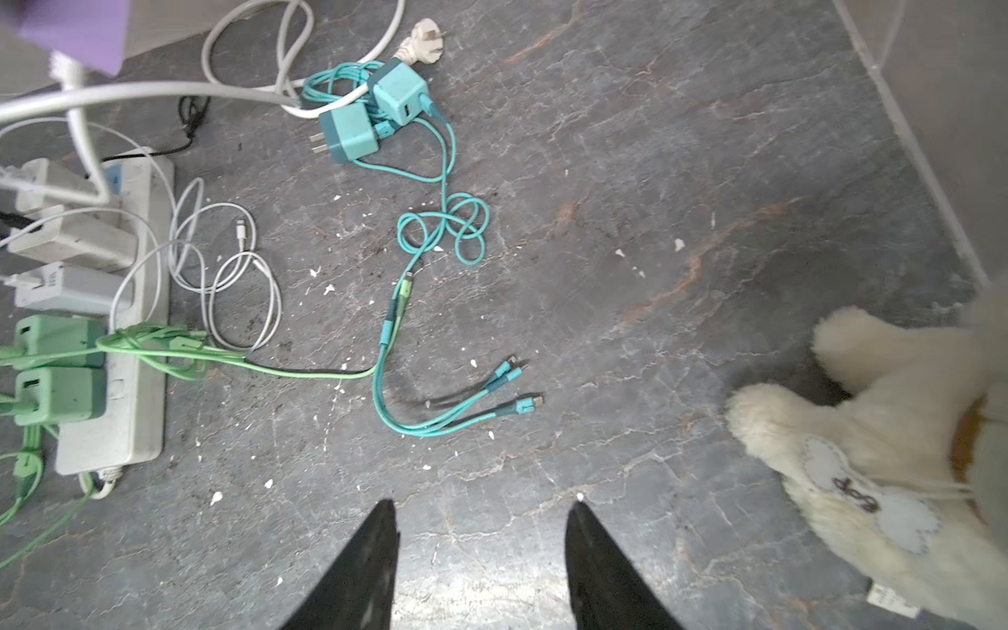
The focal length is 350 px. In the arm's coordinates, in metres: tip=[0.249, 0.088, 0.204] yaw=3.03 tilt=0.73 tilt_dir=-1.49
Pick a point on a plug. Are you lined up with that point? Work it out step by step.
Plug: at (421, 46)
Where the gripper would land, going straight down: (520, 444)
Offset right in the picture ≈ -0.090 m
Offset up in the picture ≈ 0.371 m
Picture right, in the arm's axes = (cos(yaw), sin(yaw)) = (cos(3.03), sin(3.03)) = (-0.994, 0.111)
Picture up, in the arm's axes = (-sin(yaw), cos(yaw)) = (-0.111, -0.994)
Move = offset right × picture right + offset up × picture up = -0.090 × (-0.994, 0.111) + 0.371 × (-0.111, -0.994) = (0.048, -0.379) m
Goal = tip + move = (0.249, 0.088) + (0.048, -0.379) = (0.297, -0.291) m
Length of the move = √(0.048² + (-0.379)²) = 0.382 m
Lined up (within 0.02 m)? 0.382 ≥ 0.02, so no
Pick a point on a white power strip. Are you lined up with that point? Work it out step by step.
White power strip: at (121, 438)
Where the gripper would land, going straight down: (520, 444)
Offset right in the picture ≈ -0.347 m
Offset up in the picture ≈ 0.005 m
Picture right, in the arm's axes = (cos(yaw), sin(yaw)) = (cos(3.03), sin(3.03)) = (-0.994, 0.111)
Picture up, in the arm's axes = (-sin(yaw), cos(yaw)) = (-0.111, -0.994)
Move = offset right × picture right + offset up × picture up = -0.347 × (-0.994, 0.111) + 0.005 × (-0.111, -0.994) = (0.344, -0.043) m
Goal = tip + move = (0.249, 0.088) + (0.344, -0.043) = (0.593, 0.045) m
Length of the move = √(0.344² + (-0.043)²) = 0.347 m
Lined up (within 0.02 m)? 0.347 ≥ 0.02, so no
